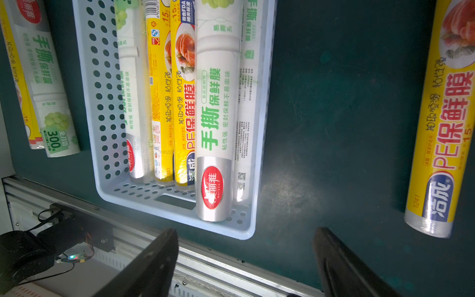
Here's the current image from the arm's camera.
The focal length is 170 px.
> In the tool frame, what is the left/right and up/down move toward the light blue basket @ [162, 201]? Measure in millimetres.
left 128 and down 98
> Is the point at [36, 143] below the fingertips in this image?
no
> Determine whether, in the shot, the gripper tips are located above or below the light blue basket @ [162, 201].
below
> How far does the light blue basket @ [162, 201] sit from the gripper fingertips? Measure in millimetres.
206
